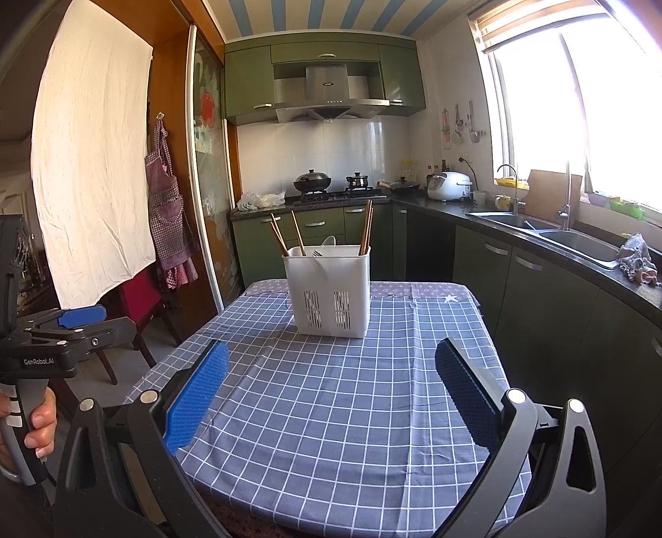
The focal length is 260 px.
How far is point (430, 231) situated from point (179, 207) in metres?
1.446

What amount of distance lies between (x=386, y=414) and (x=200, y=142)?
5.514 feet

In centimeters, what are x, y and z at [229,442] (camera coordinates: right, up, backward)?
(-12.5, -21.3, -25.2)

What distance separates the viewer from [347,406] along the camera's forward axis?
0.308 metres

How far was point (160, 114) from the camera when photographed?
1043mm

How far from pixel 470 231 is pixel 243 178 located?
201.5cm

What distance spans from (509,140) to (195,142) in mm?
2034

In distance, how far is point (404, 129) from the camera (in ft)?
7.337

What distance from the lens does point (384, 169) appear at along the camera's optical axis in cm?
235.3

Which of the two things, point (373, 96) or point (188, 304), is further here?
point (373, 96)

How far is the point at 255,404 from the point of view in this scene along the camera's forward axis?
1.043ft

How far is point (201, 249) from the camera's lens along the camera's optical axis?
132.9cm

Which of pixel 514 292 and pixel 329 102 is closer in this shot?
pixel 514 292

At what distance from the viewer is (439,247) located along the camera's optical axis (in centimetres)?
133.8

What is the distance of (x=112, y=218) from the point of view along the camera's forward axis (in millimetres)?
820

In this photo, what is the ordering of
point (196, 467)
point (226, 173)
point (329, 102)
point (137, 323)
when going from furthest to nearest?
point (226, 173)
point (329, 102)
point (137, 323)
point (196, 467)

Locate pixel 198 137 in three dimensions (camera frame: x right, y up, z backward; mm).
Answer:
(-802, 835, -1262)
